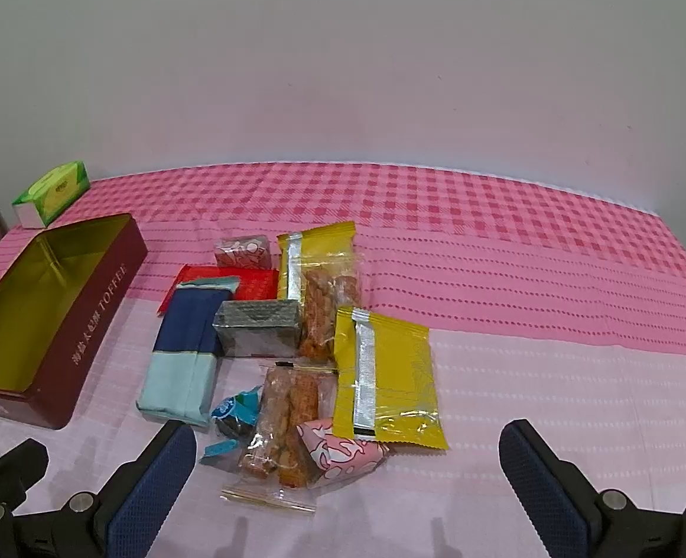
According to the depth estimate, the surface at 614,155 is 40.6 centimetres from the camera.
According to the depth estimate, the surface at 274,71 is 43.4 centimetres from the camera.
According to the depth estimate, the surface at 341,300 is 26.2 centimetres from the camera.
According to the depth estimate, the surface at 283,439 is 18.9 centimetres from the camera.
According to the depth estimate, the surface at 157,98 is 46.9 centimetres from the camera.
